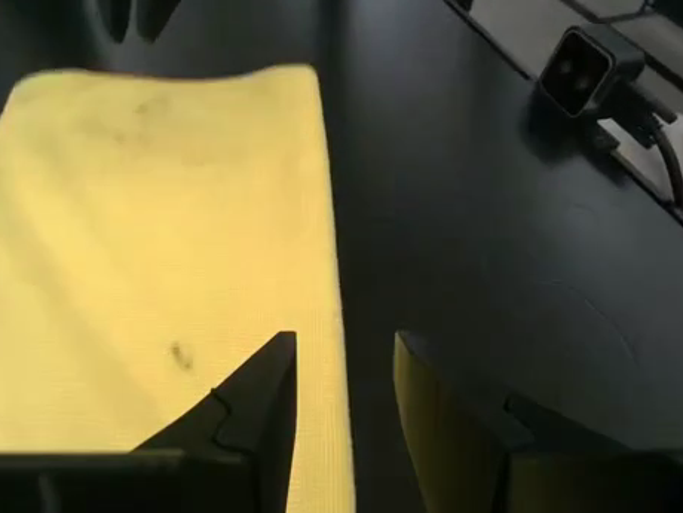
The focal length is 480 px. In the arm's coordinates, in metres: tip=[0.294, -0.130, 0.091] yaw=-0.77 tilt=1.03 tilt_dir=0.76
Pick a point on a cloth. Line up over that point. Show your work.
Cloth: at (122, 255)
Going straight down, the gripper lands at: (317, 480)
Error right in the image: about -0.097 m
Error up in the image: about 0.106 m
Image right, in the arm's axes = (cos(yaw), sin(yaw)) = (cos(-0.77), sin(-0.77)) = (0.718, -0.696)
Image up, in the arm's axes = (-sin(yaw), cos(yaw)) = (0.696, 0.718)
Move = error right * image right + error up * image up = -0.097 * (0.718, -0.696) + 0.106 * (0.696, 0.718) = (0.004, 0.144) m
New position = tip + move = (0.294, -0.130) + (0.004, 0.144) = (0.298, 0.014) m
Distance to move = sqrt(0.004^2 + 0.144^2) = 0.144 m
Lined up already (within 0.02 m)? 0.144 >= 0.02, so no
